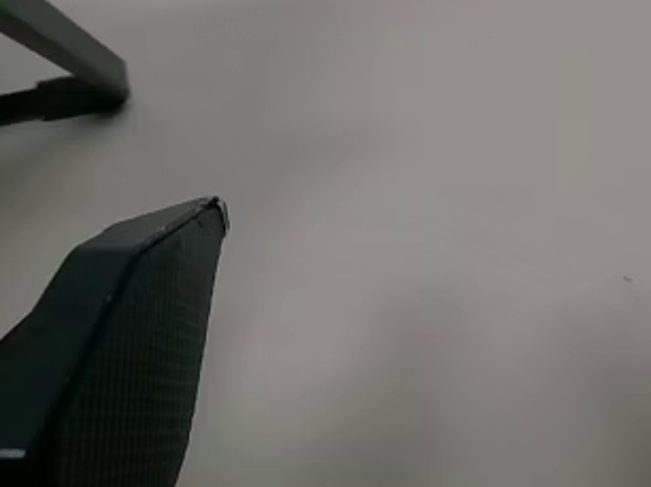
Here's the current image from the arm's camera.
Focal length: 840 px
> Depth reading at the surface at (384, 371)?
It's 15.1 centimetres away.
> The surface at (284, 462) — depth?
Close to 13.8 centimetres.
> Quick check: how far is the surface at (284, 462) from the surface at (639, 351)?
I get 6.1 centimetres.
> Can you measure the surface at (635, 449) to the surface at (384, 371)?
4.4 centimetres or so.
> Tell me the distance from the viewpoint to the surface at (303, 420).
Around 14.4 centimetres.
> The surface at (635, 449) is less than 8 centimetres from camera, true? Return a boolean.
False
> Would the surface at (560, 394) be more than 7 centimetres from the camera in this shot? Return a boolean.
True
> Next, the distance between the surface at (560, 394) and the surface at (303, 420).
About 4.3 centimetres.
